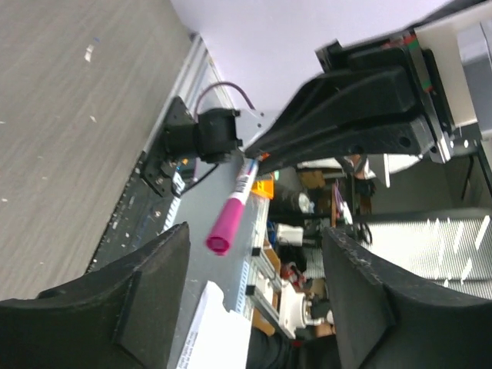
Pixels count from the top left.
Query: Give the distance from the end effector fingertips to the marker. In cm, please.
Result: 1.7 cm
